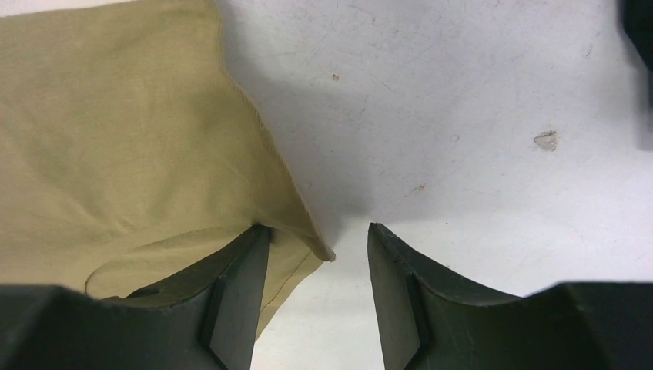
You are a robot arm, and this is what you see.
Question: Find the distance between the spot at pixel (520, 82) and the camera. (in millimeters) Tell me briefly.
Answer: About 114 mm from the camera.

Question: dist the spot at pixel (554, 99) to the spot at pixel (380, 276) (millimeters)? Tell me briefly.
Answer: My estimate is 90 mm.

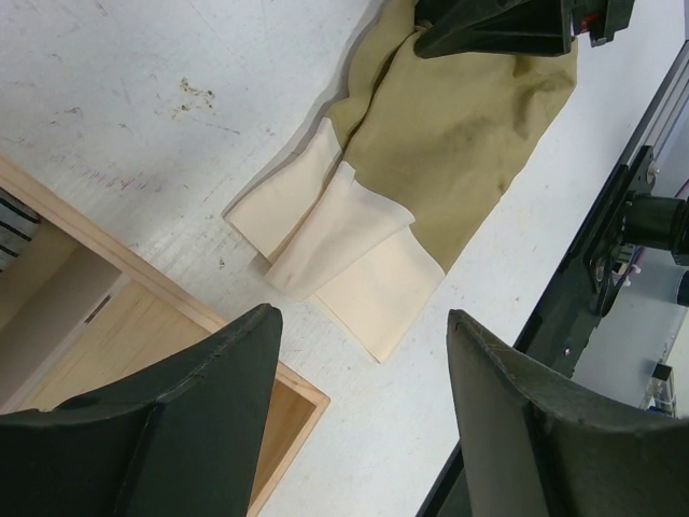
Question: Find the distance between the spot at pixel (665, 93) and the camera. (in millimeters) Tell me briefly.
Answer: About 577 mm from the camera.

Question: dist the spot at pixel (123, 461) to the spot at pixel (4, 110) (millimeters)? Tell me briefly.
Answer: My estimate is 151 mm.

